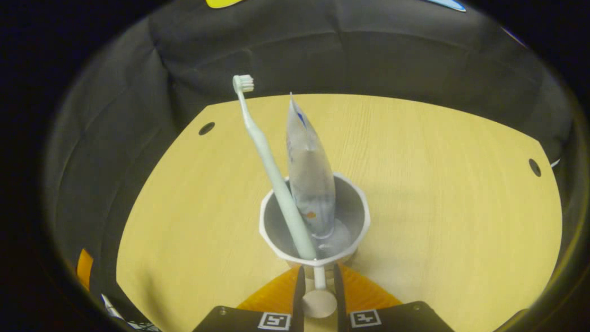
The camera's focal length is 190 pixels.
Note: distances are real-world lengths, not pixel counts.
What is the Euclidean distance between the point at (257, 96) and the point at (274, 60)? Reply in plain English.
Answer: Roughly 7.9 inches.
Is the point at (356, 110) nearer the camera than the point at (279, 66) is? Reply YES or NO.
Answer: YES.
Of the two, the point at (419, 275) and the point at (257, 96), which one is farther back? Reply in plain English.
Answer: The point at (257, 96) sits farther back.
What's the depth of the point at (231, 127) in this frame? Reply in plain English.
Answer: About 18.8 inches from the camera.
